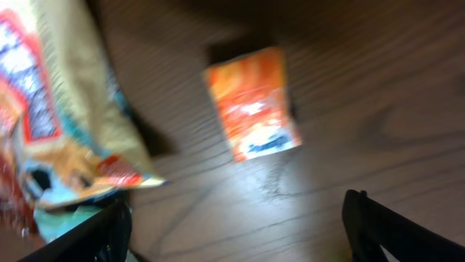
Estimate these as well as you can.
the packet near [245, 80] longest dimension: 7.1 cm.
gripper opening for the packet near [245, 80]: 4.7 cm.
